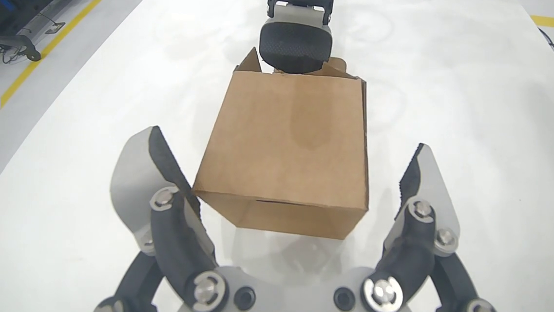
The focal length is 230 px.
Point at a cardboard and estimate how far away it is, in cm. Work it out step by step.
Pixel: (284, 163)
Edge pixels: (212, 133), (366, 152)
Size in the image = √((366 − 212)² + (152 − 133)²) = 155 px
Physical size ≈ 7.9 cm
Distance = focal length × physical size ÷ size in the image = 230 × 7.9 ÷ 155 = 11.7 cm
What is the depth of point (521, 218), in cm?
17.0
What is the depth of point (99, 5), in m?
1.681
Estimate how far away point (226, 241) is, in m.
0.168
